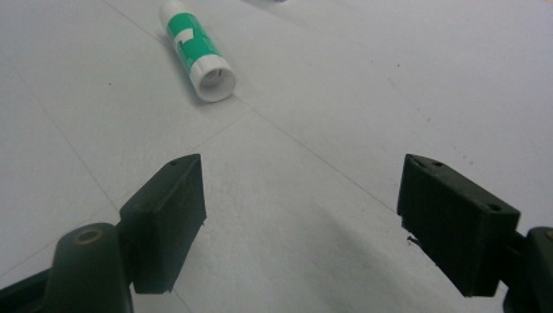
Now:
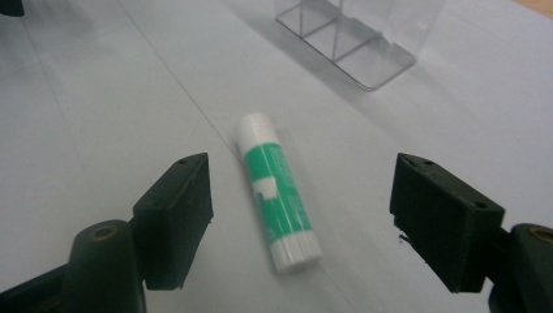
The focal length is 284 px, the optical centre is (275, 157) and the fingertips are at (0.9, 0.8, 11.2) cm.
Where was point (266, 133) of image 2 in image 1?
[184, 6]
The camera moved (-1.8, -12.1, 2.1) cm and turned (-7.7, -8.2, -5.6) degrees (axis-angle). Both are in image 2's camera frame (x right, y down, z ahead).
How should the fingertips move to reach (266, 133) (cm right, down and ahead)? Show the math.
Match in image 1: (184, 6)
Lens distortion: small
Without the rotation = (184, 6) rotated by (7.7, 8.2, 5.6) degrees = (239, -48)
Disparity in y = -48 - 133 = -181 px
Pixels from centre = -48 - 157 = -205 px
Depth = (focal length * move down - pixels from centre * move ahead) / disparity = (284 * (-12.1) - (-205) * 2.1) / (-181) = (-3436.4 - (-430.5)) / (-181) = -3005.9 / (-181) = 16.6 cm
Right of the camera = (x - centre x) * depth / focal length = (266 - 275) * 16.6 / 284 = -0.5 cm
Down from the camera = (y - centre y) * depth / focal length = (133 - 157) * 16.6 / 284 = -1.4 cm
From the fingertips = (right, down, depth) - fingertips = (-0.5, -1.4, 16.6) - (0.9, 0.8, 11.2) = (-1.4, -2.2, 5.4) cm
Between the fingers? no
